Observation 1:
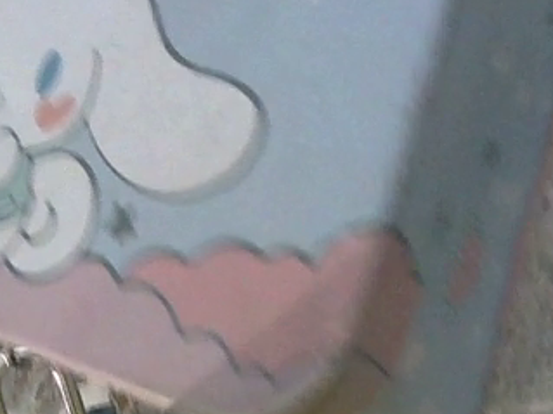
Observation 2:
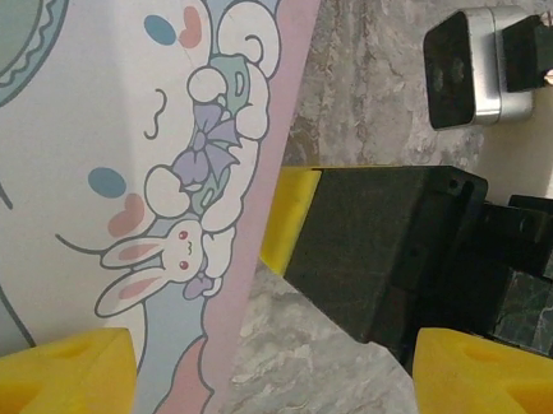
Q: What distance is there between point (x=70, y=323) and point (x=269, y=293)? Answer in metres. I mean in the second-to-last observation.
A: ~0.032 m
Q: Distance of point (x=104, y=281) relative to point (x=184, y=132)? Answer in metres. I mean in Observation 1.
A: They're about 0.024 m apart.
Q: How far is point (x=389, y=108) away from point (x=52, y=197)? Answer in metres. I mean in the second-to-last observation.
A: Straight line: 0.053 m.
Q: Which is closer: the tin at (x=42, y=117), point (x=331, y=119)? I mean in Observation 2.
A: The tin at (x=42, y=117) is in front.
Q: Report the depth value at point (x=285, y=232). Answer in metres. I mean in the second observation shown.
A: Roughly 0.143 m from the viewpoint.
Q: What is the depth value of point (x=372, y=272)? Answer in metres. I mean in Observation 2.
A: Approximately 0.139 m.
